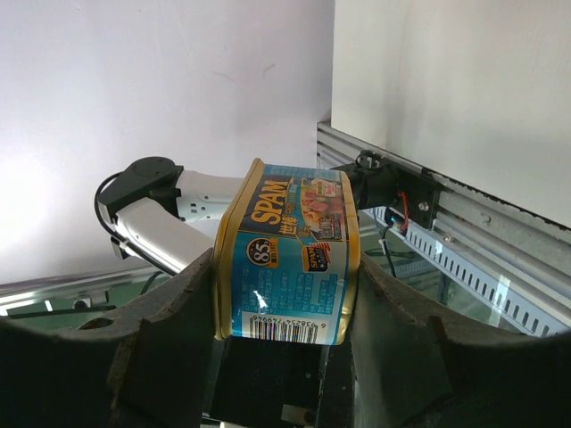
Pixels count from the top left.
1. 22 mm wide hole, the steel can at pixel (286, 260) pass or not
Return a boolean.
False
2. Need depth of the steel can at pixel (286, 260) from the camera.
4.8 in.
